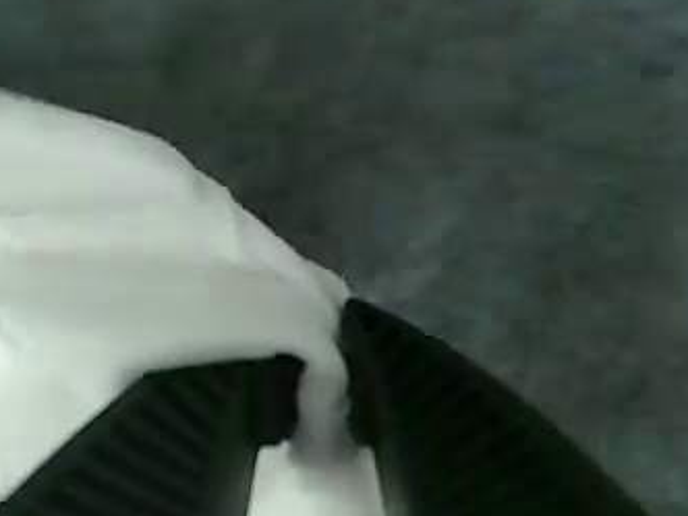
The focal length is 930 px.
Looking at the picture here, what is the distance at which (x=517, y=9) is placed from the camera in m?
0.25

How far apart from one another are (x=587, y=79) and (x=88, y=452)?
18.6 centimetres

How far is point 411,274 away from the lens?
260mm

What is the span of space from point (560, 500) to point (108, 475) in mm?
45

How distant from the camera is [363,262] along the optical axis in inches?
10.28

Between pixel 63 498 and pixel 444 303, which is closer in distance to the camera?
pixel 63 498

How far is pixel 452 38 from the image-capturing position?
0.25m

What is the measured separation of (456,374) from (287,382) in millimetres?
22

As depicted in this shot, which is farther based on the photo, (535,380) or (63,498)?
(535,380)

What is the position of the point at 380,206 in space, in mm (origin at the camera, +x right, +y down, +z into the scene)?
(10, -14, 258)

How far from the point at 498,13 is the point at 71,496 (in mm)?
189

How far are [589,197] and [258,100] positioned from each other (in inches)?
3.74

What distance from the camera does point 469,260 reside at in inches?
10.16

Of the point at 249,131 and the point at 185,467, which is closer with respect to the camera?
the point at 185,467

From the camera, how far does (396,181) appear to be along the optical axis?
25.7cm

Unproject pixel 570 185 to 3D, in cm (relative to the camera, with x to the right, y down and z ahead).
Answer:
(6.2, -2.0, 25.2)

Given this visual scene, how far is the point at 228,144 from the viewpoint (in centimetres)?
26.0

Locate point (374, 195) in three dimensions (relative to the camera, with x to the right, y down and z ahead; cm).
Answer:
(0.8, -1.7, 25.8)

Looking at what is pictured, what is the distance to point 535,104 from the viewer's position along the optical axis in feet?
0.82

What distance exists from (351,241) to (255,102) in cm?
4.7

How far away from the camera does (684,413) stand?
259mm
